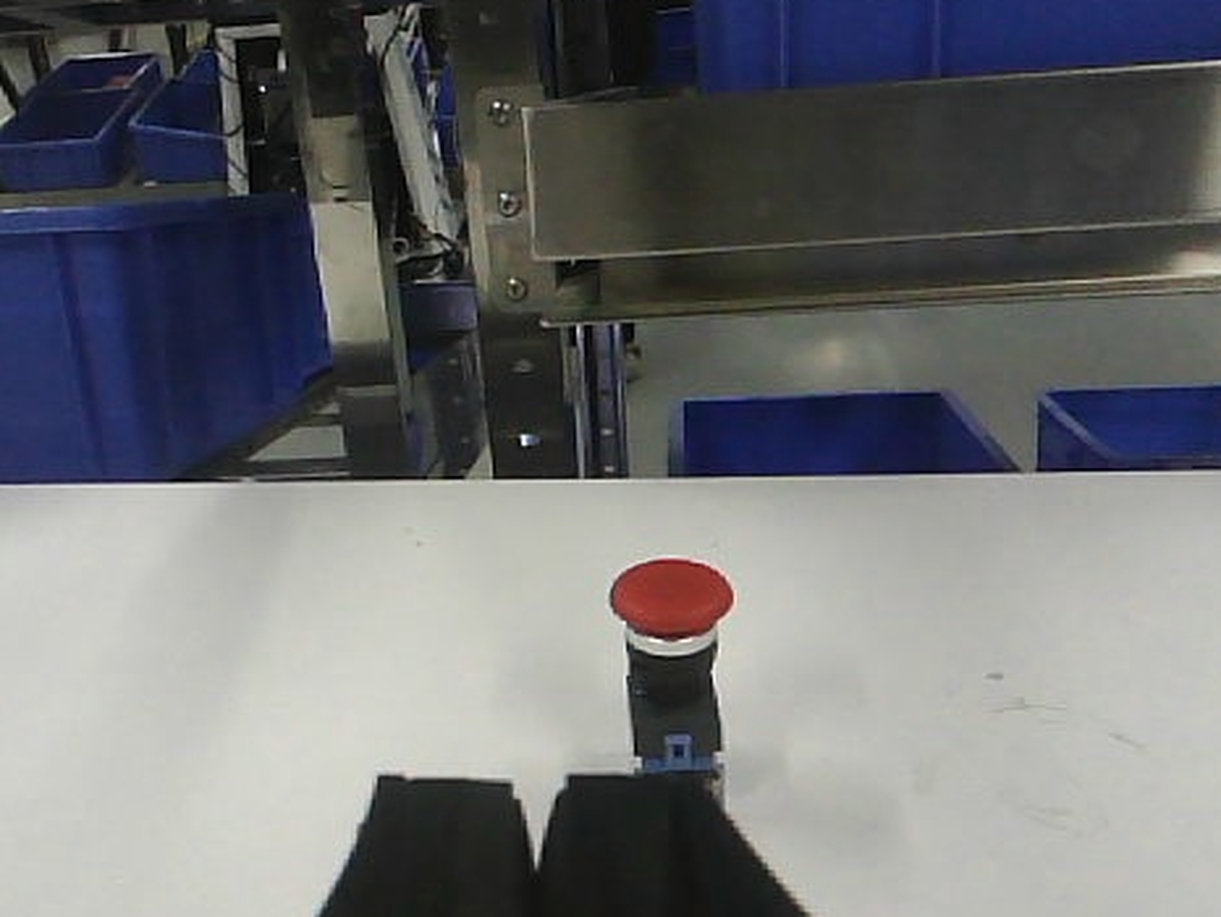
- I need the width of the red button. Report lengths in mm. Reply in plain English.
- The red button: about 37mm.
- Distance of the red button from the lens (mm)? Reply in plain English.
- About 401mm.
